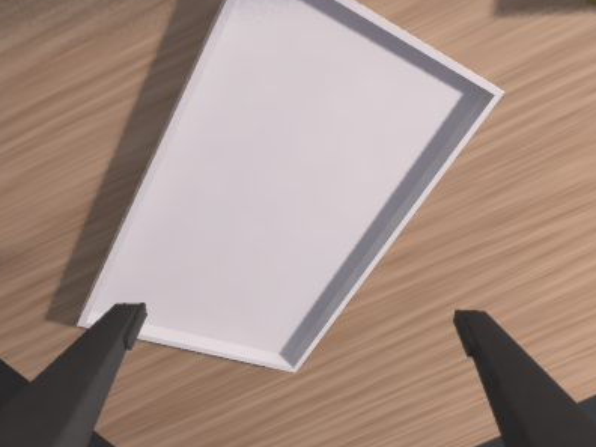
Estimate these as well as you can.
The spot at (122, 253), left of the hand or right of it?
Left

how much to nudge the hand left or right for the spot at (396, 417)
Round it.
Right 6cm

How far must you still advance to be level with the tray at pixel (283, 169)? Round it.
8cm

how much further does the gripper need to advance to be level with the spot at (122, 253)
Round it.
7cm

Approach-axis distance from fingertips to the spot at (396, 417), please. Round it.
12cm

